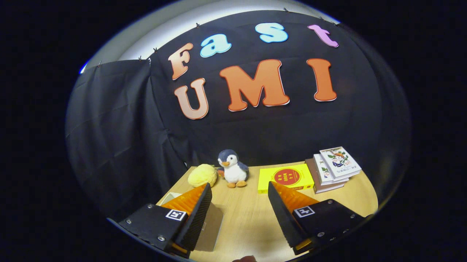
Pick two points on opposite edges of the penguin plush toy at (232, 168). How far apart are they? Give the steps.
Real span ≈ 11.2 cm
Opposite edges: (223, 172), (244, 164)
Span in the image = √((244 - 223)² + (172 - 164)²) = 22 px
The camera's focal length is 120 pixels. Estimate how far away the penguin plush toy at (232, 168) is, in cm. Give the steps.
Distance = focal length × real span / span in the image = 120 × 11.2 / 22 = 61.1 cm
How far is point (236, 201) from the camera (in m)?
0.452
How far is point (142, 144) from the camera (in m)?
0.816
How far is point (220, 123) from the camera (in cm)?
78.1
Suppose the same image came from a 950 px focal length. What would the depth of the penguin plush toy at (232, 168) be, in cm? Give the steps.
Distance = focal length × real span / span in the image = 950 × 11.2 / 22 = 483.6 cm
